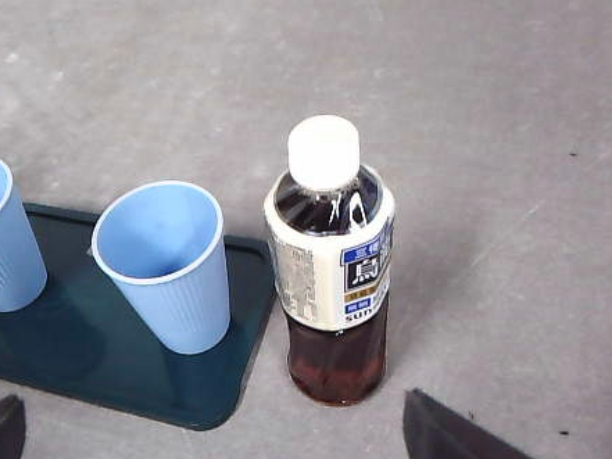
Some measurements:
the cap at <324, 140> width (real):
3.0 centimeters
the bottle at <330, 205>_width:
5.7 centimeters
